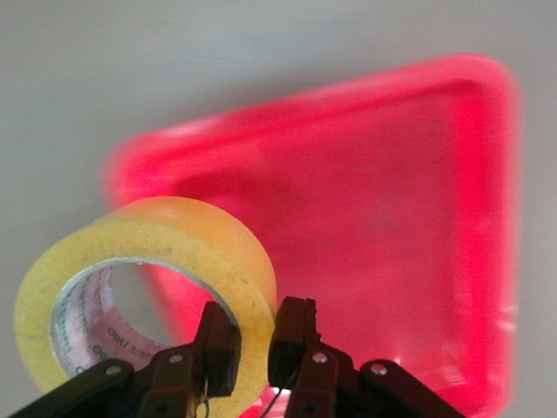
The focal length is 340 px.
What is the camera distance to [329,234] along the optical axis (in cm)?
28.1

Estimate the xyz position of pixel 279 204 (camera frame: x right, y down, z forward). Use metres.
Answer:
(-0.001, -0.005, 0.270)

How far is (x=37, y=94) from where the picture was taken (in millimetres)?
234

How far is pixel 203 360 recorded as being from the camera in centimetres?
11.2

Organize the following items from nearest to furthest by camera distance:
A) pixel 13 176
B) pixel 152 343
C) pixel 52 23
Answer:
pixel 152 343 < pixel 52 23 < pixel 13 176

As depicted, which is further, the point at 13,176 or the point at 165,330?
the point at 165,330

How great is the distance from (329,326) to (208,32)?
262 mm

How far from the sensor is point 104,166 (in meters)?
0.25

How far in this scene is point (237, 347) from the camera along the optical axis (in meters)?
0.12

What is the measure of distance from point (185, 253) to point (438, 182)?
0.726ft

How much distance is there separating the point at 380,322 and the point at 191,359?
9.90 inches

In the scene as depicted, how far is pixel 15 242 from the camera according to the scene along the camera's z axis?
27.3 cm

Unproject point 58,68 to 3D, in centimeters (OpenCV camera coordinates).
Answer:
(-15.2, -9.8, 22.9)

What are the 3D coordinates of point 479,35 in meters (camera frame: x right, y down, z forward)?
(0.138, -0.122, 0.232)

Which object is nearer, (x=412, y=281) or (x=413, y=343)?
(x=412, y=281)

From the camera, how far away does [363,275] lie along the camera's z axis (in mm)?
297

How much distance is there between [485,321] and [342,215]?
171mm

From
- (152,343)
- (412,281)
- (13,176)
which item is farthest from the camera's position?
(412,281)

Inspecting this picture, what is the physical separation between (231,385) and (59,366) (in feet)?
0.24

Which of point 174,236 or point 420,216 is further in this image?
point 420,216

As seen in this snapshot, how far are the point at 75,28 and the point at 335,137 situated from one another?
0.629 feet

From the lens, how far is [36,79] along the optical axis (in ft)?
0.76

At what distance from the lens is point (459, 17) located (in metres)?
0.23
